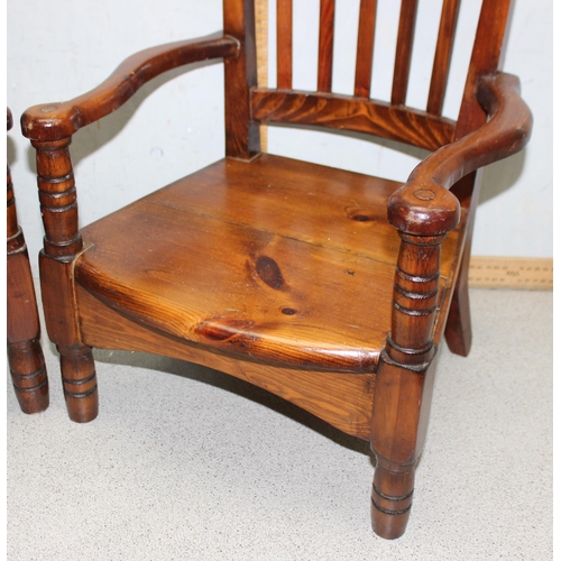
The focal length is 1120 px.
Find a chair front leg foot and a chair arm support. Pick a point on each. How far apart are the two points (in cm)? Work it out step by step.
Chair front leg foot: pixel (392, 498), depth ~ 151.1 cm
Chair arm support: pixel (120, 85), depth ~ 156.7 cm
Difference in the image plane ~ 68.1 cm
Depth difference = 156.7 - 151.1 = 5.6 cm
Straight-line distance = sqrt(difference in the image plane**2 + depth difference**2) = sqrt(68.1**2 + 5.6**2) = 68.3 cm
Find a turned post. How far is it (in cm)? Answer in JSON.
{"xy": [408, 350], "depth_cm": 136.3}
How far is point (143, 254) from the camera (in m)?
1.549
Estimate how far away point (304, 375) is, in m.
1.465
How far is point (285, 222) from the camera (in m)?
1.619
